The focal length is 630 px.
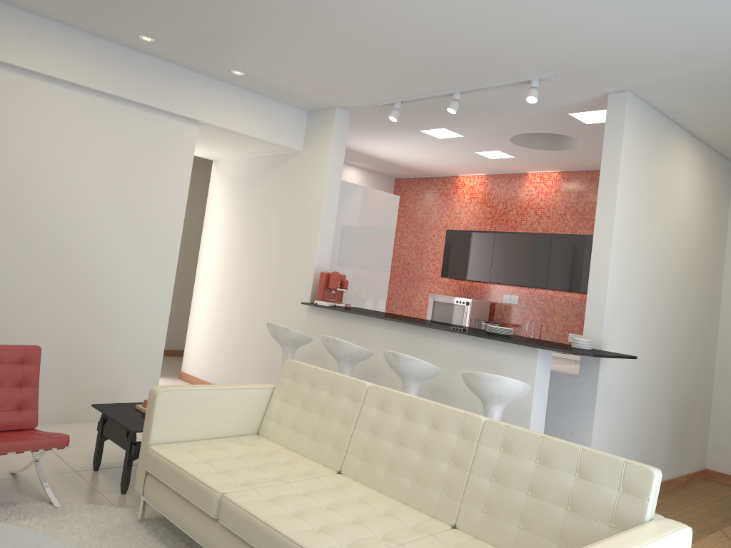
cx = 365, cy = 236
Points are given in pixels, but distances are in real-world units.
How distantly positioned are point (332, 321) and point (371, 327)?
0.53m

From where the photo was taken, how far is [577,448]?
259 cm

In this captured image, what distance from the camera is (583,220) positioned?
7.61m

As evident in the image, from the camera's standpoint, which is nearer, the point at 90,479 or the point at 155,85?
the point at 90,479

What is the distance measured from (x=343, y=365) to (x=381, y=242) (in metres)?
2.22

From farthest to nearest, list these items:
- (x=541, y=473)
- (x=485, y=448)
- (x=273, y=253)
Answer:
1. (x=273, y=253)
2. (x=485, y=448)
3. (x=541, y=473)

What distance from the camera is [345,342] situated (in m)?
4.99

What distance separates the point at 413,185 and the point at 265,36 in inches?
209

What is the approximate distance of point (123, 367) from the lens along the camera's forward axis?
553 cm

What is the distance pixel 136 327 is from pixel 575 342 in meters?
3.69

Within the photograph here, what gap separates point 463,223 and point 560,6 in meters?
5.41

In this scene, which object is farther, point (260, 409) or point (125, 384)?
point (125, 384)

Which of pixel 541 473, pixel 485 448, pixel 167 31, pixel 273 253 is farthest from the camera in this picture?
pixel 273 253

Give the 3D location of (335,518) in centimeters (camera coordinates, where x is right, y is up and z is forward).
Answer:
(-13, -123, 276)

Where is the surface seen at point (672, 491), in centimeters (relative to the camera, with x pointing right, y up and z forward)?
(274, -227, 564)

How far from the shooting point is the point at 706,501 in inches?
215

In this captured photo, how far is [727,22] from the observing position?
356cm

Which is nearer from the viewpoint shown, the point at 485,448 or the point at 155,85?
the point at 485,448

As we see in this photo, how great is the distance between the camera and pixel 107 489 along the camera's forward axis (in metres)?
3.92

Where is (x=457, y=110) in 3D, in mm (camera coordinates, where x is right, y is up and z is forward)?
(869, 1189, 5937)

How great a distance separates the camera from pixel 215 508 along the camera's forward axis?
290 cm

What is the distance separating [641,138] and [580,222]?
2738 mm

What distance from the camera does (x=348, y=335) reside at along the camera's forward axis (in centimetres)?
574
